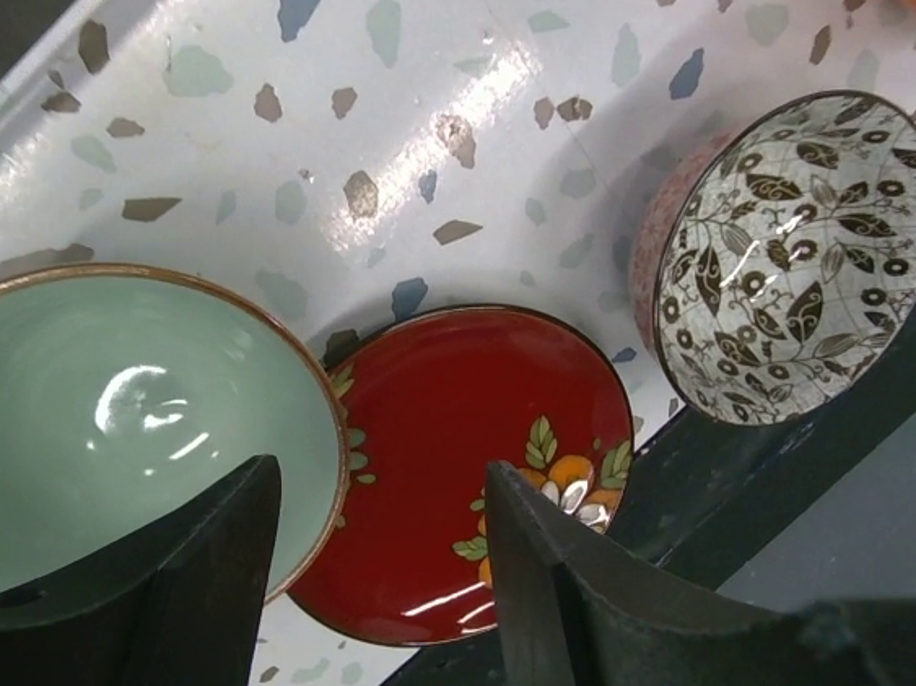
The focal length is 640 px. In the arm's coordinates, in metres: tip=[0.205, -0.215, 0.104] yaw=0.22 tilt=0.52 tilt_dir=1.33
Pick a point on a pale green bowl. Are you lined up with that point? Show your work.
Pale green bowl: pixel (70, 400)
Going straight down, the gripper lands at: (324, 333)
Gap right in the picture ≈ -0.087 m
Gap up in the picture ≈ -0.012 m
Picture right, in the arm's axes = (cos(yaw), sin(yaw)) = (cos(0.22), sin(0.22)) = (0.976, 0.218)
Picture up, in the arm's axes = (-sin(yaw), cos(yaw)) = (-0.218, 0.976)
Move = gap right × picture right + gap up × picture up = -0.087 × (0.976, 0.218) + (-0.012) × (-0.218, 0.976) = (-0.082, -0.031) m
Goal = tip + move = (0.205, -0.215) + (-0.082, -0.031) = (0.123, -0.246) m
Distance to move = √((-0.082)² + (-0.031)²) = 0.088 m
Lined up (within 0.02 m)? 0.088 ≥ 0.02, so no
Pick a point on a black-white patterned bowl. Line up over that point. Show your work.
Black-white patterned bowl: pixel (786, 260)
Going straight down, the gripper lands at: (324, 333)
Gap right in the picture ≈ 0.191 m
Gap up in the picture ≈ 0.023 m
Picture right, in the arm's axes = (cos(yaw), sin(yaw)) = (cos(0.22), sin(0.22)) = (0.976, 0.218)
Picture up, in the arm's axes = (-sin(yaw), cos(yaw)) = (-0.218, 0.976)
Move = gap right × picture right + gap up × picture up = 0.191 × (0.976, 0.218) + 0.023 × (-0.218, 0.976) = (0.181, 0.064) m
Goal = tip + move = (0.205, -0.215) + (0.181, 0.064) = (0.386, -0.151) m
Distance to move = √(0.181² + 0.064²) = 0.192 m
Lined up to begin with (within 0.02 m)? 0.192 ≥ 0.02, so no
